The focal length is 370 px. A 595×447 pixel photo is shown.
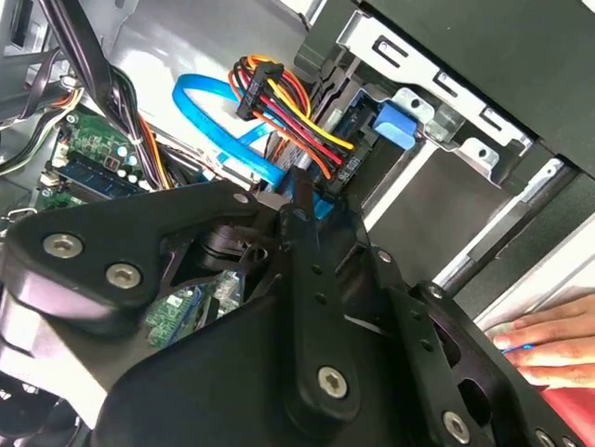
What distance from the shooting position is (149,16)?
0.26 metres

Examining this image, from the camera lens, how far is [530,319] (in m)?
0.39

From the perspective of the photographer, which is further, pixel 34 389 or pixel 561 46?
pixel 34 389

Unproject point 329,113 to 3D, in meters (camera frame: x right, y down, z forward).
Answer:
(0.015, -0.047, 0.159)

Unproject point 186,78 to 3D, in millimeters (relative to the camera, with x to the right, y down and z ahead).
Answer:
(-50, -66, 169)

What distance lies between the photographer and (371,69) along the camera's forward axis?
15.4 centimetres

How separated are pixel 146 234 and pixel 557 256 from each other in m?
0.41

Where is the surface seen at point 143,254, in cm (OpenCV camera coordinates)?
(-3.0, 0.7, 7.3)

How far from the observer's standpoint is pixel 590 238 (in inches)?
14.08

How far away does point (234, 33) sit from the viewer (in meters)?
0.27

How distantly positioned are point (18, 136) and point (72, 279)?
1.007 ft

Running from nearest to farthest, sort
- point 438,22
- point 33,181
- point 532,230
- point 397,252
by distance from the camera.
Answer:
point 438,22 → point 532,230 → point 397,252 → point 33,181

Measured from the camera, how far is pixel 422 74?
0.12 metres

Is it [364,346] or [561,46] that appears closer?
[364,346]

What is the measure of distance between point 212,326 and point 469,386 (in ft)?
0.23

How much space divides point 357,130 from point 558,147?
0.07 meters

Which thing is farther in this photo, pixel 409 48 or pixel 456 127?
pixel 456 127

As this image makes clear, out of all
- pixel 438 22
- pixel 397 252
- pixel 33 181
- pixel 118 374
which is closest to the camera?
pixel 118 374

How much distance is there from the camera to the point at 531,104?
125 millimetres

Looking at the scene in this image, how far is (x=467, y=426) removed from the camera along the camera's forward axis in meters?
0.07

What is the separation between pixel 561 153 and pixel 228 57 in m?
0.23

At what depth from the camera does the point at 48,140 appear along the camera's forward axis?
0.29 metres

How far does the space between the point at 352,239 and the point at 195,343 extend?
0.07 meters
